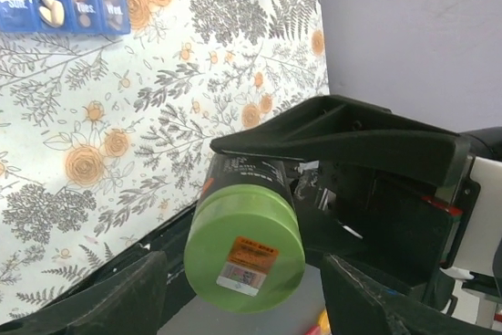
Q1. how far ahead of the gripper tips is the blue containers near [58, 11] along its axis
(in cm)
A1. 24.3

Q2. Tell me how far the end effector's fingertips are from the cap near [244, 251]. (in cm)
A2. 0.7

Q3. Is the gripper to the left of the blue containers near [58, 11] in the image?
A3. No.

